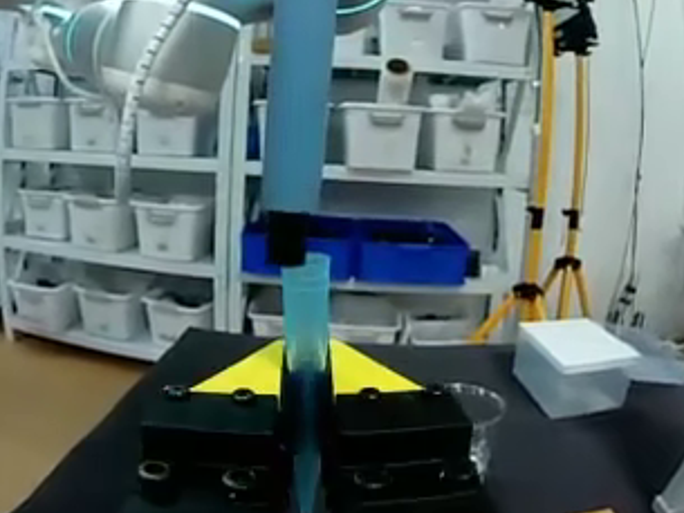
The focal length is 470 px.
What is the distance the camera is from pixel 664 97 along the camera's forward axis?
211.7 centimetres

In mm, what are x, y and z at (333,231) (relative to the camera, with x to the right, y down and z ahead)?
(-40, -112, 2137)

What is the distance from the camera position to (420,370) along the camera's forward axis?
0.571 metres

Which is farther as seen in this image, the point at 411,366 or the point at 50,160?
the point at 50,160

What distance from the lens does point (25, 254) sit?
2.125 m

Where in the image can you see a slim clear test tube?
[301, 428]

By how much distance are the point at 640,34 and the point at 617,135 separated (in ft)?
2.006

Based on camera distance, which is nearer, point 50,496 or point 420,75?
point 50,496

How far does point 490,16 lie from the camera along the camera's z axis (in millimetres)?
1569

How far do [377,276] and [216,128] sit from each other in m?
0.908

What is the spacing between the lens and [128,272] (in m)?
2.098

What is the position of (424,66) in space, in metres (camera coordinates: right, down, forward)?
(0.316, -0.694, 1.632)

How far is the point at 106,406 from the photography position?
1.633m

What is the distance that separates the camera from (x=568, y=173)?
2.163 m

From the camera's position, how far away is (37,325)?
190.6 cm

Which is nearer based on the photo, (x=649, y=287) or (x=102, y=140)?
(x=102, y=140)

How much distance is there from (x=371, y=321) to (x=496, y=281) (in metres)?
0.546

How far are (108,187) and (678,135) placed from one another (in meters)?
3.182
